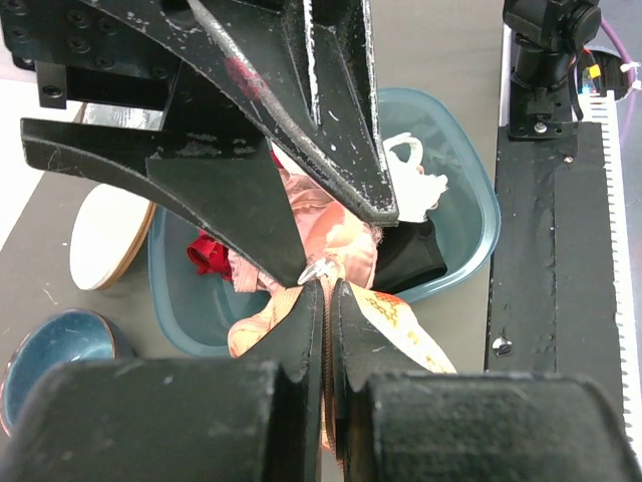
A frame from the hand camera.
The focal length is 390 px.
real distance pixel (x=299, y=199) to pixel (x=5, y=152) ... 21.9 inches
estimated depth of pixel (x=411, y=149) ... 18.1 inches
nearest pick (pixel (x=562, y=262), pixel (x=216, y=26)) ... pixel (x=216, y=26)
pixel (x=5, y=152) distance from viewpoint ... 24.6 inches
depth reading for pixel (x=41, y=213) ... 24.2 inches
